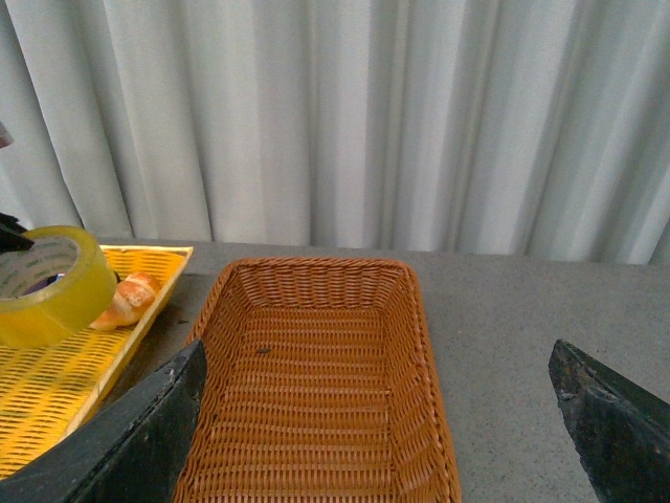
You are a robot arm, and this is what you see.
Determine whether the surface at (344, 87) is located at a distance greater than 38 centimeters from the camera.
Yes.
Please compute the straight-line distance between the surface at (408, 156) and the surface at (344, 87). Give it in cm. Round it.
About 15 centimeters.
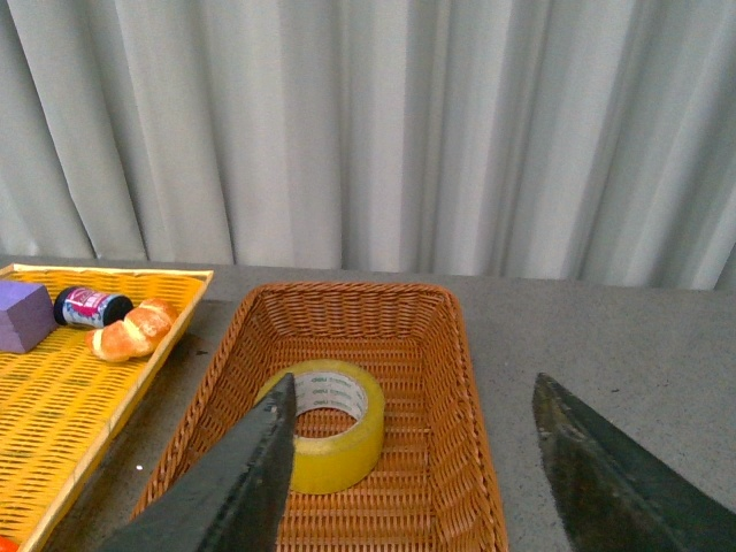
Determine whether the surface at (362, 351) is located at a distance greater than 37 centimeters from the camera.
Yes.
Please compute the straight-line distance between the surface at (236, 78) and the surface at (668, 243). Give it in cm. Round it.
About 65 centimeters.
